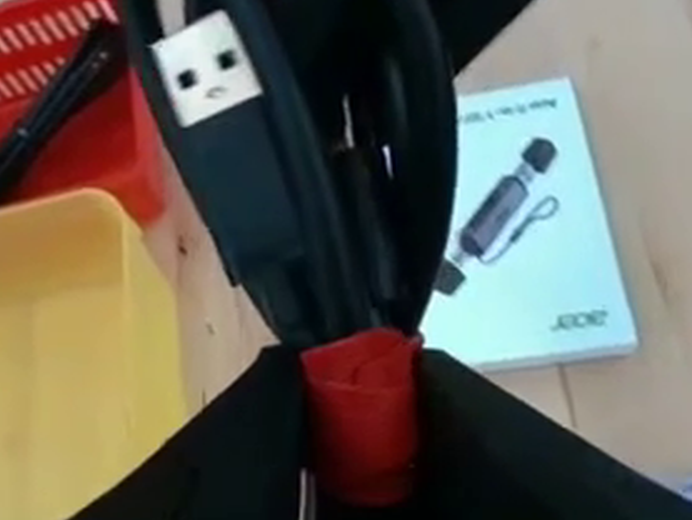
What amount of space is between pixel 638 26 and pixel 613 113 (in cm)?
4.6

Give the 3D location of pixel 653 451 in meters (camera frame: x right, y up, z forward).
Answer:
(0.109, -0.068, 0.297)

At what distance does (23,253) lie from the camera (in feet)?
1.099

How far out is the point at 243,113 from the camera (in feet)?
0.327

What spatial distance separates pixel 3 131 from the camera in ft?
1.319

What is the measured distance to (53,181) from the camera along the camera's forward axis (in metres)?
0.385

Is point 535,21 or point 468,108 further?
point 535,21

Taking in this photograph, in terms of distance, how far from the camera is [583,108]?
354 mm

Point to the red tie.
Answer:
(363, 388)

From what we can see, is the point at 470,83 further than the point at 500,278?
Yes

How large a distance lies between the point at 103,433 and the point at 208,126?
10.47 inches

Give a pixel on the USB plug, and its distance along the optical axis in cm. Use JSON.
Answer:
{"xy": [208, 63], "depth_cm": 10.0}

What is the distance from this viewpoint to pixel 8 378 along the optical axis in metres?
0.353

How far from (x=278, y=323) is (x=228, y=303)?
0.251 m

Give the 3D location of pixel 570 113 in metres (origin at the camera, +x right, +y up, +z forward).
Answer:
(0.090, 0.060, 0.334)

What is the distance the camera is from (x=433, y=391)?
0.091 m

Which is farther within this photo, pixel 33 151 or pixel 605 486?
pixel 33 151

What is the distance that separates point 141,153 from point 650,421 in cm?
21.7

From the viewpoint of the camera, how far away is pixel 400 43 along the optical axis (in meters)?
0.102
